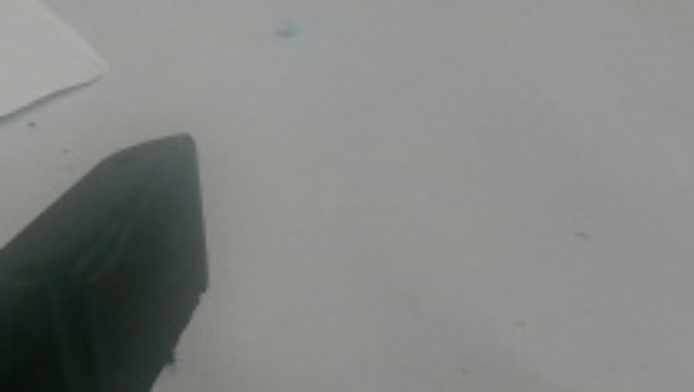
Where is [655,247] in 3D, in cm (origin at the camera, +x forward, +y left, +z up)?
(24.4, -10.8, -1.8)

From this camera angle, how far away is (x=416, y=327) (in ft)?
0.65

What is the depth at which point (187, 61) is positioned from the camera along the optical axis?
0.25 metres

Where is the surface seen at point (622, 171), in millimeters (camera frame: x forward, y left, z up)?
(268, -106, 10)

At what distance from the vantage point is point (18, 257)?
0.07m

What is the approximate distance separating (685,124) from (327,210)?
181 mm

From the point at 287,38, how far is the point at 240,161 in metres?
0.07

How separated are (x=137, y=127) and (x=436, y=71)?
11.8cm

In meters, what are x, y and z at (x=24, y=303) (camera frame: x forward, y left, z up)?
(0.066, 0.028, -0.009)

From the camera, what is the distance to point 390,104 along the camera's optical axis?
0.850ft

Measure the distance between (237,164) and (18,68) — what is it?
7.1 centimetres

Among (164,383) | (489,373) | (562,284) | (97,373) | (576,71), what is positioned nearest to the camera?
(97,373)

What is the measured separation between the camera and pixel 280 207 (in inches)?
8.42

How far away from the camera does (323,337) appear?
18.9 centimetres

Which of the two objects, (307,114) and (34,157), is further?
(307,114)

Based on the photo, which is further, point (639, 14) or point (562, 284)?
point (639, 14)

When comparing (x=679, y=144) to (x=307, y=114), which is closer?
(x=307, y=114)

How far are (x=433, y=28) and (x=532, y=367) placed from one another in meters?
0.16

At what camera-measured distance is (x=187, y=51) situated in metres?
0.25

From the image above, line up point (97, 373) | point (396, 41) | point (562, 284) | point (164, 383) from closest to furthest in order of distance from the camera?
point (97, 373) < point (164, 383) < point (562, 284) < point (396, 41)

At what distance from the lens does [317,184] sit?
223mm

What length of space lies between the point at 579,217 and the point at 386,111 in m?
0.08

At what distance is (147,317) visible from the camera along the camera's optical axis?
8.3 centimetres
